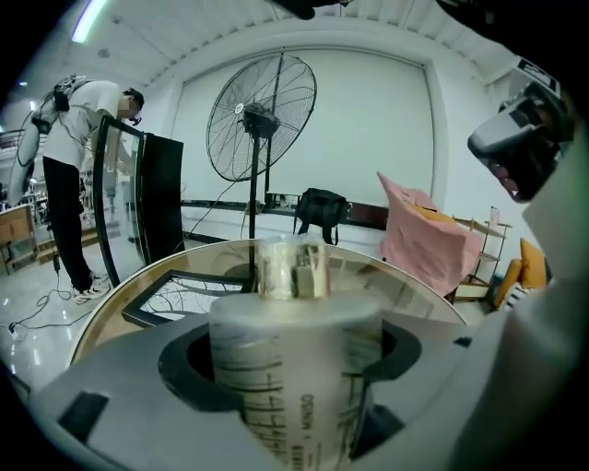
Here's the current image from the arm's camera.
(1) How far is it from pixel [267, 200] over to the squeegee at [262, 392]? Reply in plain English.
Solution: I can't find the squeegee in this picture.
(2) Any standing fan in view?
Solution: Yep.
